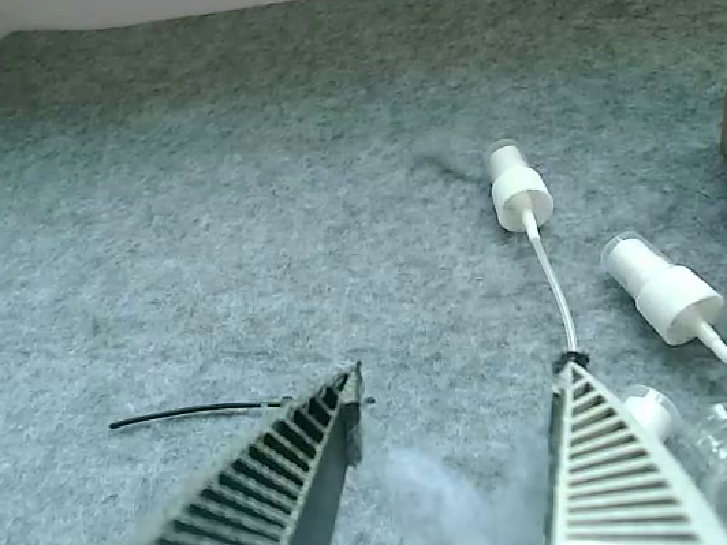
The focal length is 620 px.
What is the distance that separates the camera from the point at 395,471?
208 mm

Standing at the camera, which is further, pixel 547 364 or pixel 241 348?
pixel 241 348

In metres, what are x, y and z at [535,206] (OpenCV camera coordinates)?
(0.070, -0.027, 0.251)

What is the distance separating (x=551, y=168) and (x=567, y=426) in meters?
0.207

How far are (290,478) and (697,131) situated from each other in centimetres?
25.1

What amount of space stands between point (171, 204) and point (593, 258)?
0.217 metres

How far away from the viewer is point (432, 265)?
0.860 ft

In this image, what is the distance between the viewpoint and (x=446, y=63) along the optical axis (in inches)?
13.87

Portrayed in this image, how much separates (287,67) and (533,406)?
0.273 meters

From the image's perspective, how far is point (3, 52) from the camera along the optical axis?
0.509 m

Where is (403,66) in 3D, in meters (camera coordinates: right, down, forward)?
(0.023, -0.119, 0.360)

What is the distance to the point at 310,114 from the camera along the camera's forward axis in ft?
1.166

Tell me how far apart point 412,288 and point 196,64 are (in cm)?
25.9

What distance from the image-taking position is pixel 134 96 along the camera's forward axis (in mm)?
418

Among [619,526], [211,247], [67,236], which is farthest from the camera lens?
[67,236]

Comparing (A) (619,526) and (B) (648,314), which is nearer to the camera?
(A) (619,526)

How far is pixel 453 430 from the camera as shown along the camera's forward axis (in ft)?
0.696

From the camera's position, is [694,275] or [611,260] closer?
[694,275]

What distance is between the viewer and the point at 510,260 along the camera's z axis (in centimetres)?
25.3

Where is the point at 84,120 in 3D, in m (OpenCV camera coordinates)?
(-0.182, -0.099, 0.413)

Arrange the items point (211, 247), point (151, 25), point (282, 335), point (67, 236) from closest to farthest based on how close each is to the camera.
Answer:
point (282, 335) → point (211, 247) → point (67, 236) → point (151, 25)

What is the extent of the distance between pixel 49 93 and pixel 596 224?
1.274 ft

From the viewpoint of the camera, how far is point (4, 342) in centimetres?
30.0
